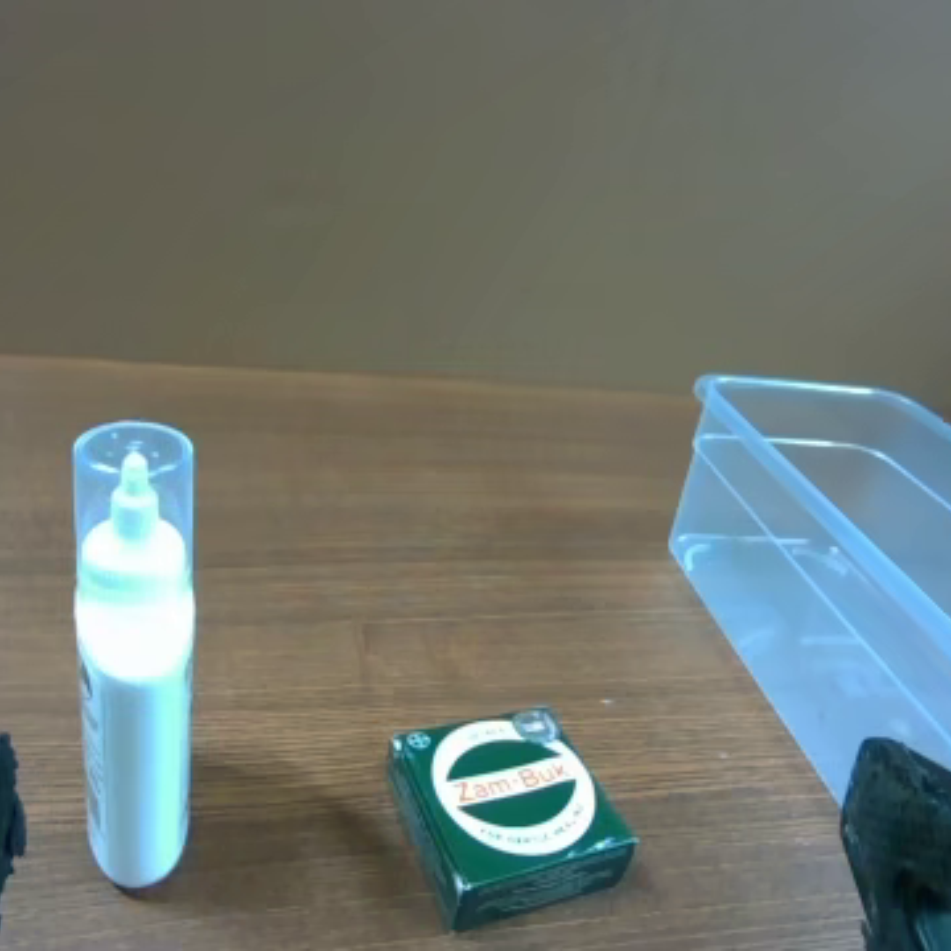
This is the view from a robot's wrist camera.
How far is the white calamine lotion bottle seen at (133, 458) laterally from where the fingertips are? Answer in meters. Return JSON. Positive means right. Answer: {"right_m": -0.07}
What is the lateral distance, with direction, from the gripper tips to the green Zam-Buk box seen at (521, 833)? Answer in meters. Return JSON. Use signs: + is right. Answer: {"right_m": 0.03}
